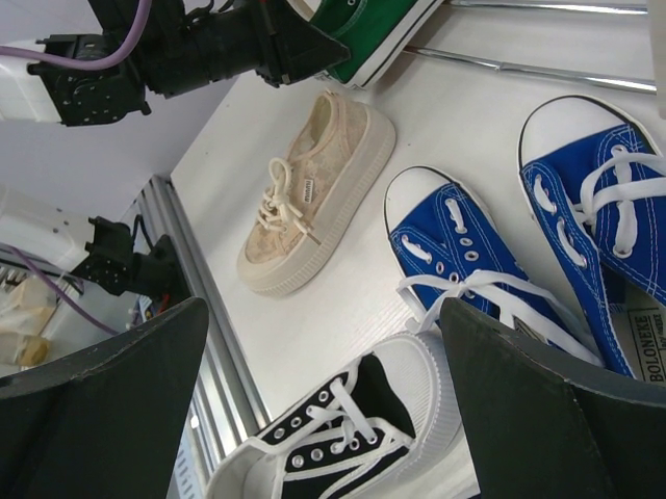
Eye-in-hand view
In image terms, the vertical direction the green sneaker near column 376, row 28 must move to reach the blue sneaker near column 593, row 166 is down.
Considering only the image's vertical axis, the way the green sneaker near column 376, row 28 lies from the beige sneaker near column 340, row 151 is up.
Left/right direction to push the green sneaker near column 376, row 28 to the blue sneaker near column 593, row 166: right.
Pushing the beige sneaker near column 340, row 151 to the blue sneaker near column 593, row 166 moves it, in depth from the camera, closer
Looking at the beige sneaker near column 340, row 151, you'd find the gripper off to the left in this shot.
